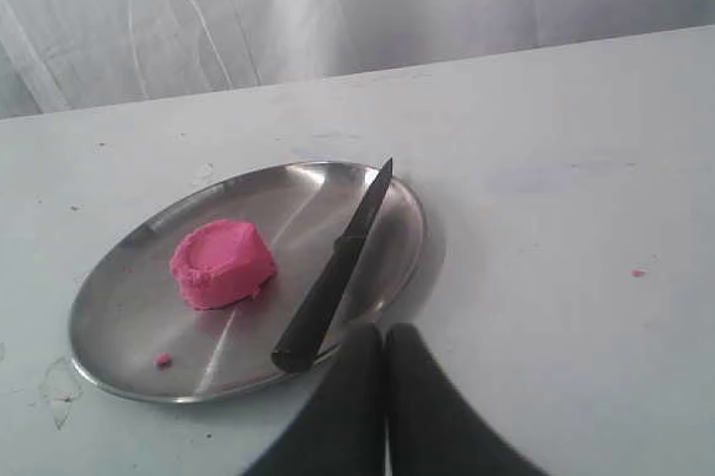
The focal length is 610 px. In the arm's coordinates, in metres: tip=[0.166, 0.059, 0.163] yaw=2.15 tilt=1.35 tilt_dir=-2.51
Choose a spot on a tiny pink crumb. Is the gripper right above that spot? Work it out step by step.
Tiny pink crumb: pixel (161, 360)
Spot straight below the gripper: below the picture
Offset right in the picture ≈ -0.175 m
Offset up in the picture ≈ 0.195 m
Picture right, in the arm's axes = (cos(yaw), sin(yaw)) = (cos(2.15), sin(2.15)) = (-0.547, 0.837)
Picture up, in the arm's axes = (-sin(yaw), cos(yaw)) = (-0.837, -0.547)
Move = offset right × picture right + offset up × picture up = -0.175 × (-0.547, 0.837) + 0.195 × (-0.837, -0.547) = (-0.067, -0.253) m
Target = tip + move = (0.166, 0.059) + (-0.067, -0.253) = (0.099, -0.194) m
Length of the move = √((-0.067)² + (-0.253)²) = 0.262 m
Lined up (within 0.02 m)? 0.262 ≥ 0.02, so no
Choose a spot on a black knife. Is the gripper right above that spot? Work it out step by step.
Black knife: pixel (334, 269)
Spot straight below the gripper: below the picture
Offset right in the picture ≈ -0.056 m
Offset up in the picture ≈ 0.224 m
Picture right, in the arm's axes = (cos(yaw), sin(yaw)) = (cos(2.15), sin(2.15)) = (-0.547, 0.837)
Picture up, in the arm's axes = (-sin(yaw), cos(yaw)) = (-0.837, -0.547)
Move = offset right × picture right + offset up × picture up = -0.056 × (-0.547, 0.837) + 0.224 × (-0.837, -0.547) = (-0.157, -0.169) m
Target = tip + move = (0.166, 0.059) + (-0.157, -0.169) = (0.009, -0.110) m
Length of the move = √((-0.157)² + (-0.169)²) = 0.231 m
Lined up (within 0.02 m)? 0.231 ≥ 0.02, so no
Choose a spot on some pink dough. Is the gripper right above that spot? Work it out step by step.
Pink dough: pixel (223, 263)
Spot straight below the gripper: below the picture
Offset right in the picture ≈ -0.135 m
Offset up in the picture ≈ 0.252 m
Picture right, in the arm's axes = (cos(yaw), sin(yaw)) = (cos(2.15), sin(2.15)) = (-0.547, 0.837)
Picture up, in the arm's axes = (-sin(yaw), cos(yaw)) = (-0.837, -0.547)
Move = offset right × picture right + offset up × picture up = -0.135 × (-0.547, 0.837) + 0.252 × (-0.837, -0.547) = (-0.137, -0.251) m
Target = tip + move = (0.166, 0.059) + (-0.137, -0.251) = (0.029, -0.192) m
Length of the move = √((-0.137)² + (-0.251)²) = 0.286 m
Lined up (within 0.02 m)? 0.286 ≥ 0.02, so no
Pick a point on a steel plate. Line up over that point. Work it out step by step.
Steel plate: pixel (123, 308)
Spot straight below the gripper: below the picture
Offset right in the picture ≈ -0.226 m
Offset up in the picture ≈ 0.263 m
Picture right, in the arm's axes = (cos(yaw), sin(yaw)) = (cos(2.15), sin(2.15)) = (-0.547, 0.837)
Picture up, in the arm's axes = (-sin(yaw), cos(yaw)) = (-0.837, -0.547)
Move = offset right × picture right + offset up × picture up = -0.226 × (-0.547, 0.837) + 0.263 × (-0.837, -0.547) = (-0.097, -0.333) m
Target = tip + move = (0.166, 0.059) + (-0.097, -0.333) = (0.069, -0.274) m
Length of the move = √((-0.097)² + (-0.333)²) = 0.347 m
Lined up before the move (within 0.02 m)? 0.347 ≥ 0.02, so no
